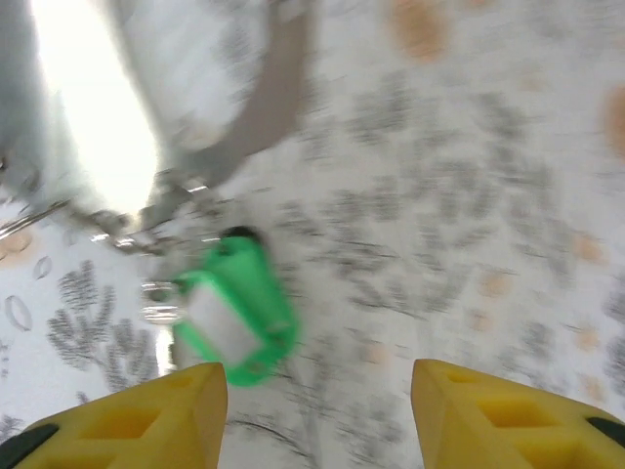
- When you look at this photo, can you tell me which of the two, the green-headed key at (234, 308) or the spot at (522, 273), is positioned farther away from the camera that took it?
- The spot at (522, 273)
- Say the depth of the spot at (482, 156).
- 6.9 inches
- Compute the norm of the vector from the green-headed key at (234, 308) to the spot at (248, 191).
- 1.6 inches
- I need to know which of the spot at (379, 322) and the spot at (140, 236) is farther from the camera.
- The spot at (379, 322)
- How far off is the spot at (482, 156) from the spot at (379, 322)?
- 3.5 inches
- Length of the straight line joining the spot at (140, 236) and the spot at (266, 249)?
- 1.7 inches
